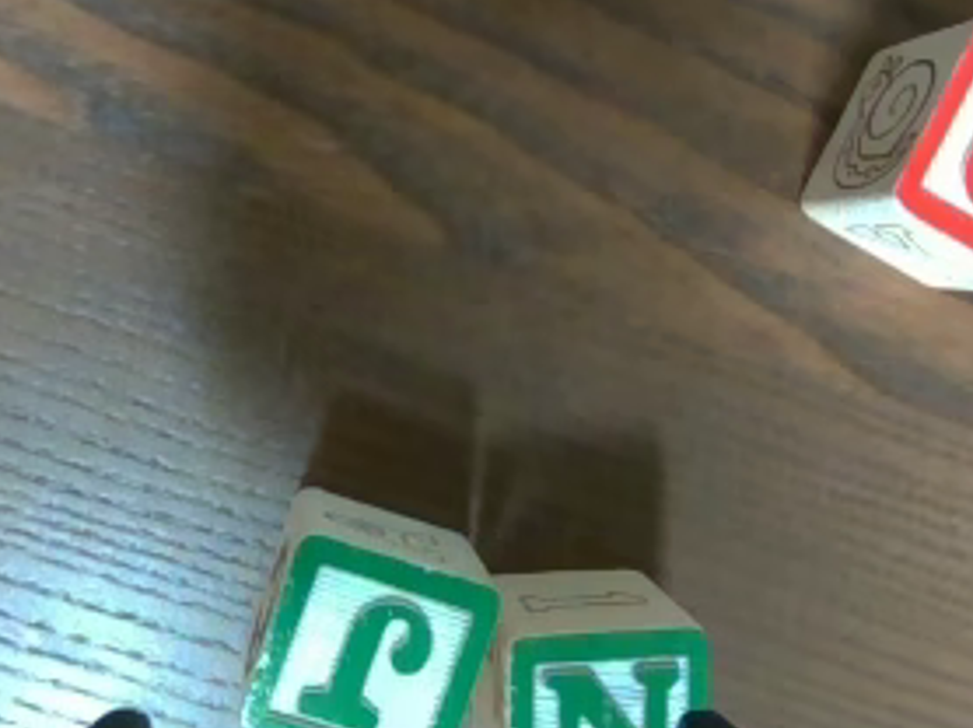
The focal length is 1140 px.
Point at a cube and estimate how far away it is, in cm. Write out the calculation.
Location: (379, 607)
Edge pixels: (264, 606), (478, 672)
Span in the image = sqrt((478 - 264)**2 + (672 - 606)**2) = 224 px
Physical span ~ 3.1 cm
Depth = focal length * physical span / span in the image = 1140 * 3.1 / 224 = 15.8 cm
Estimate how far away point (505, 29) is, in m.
0.181
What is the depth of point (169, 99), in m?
0.177
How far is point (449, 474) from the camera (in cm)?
18.7
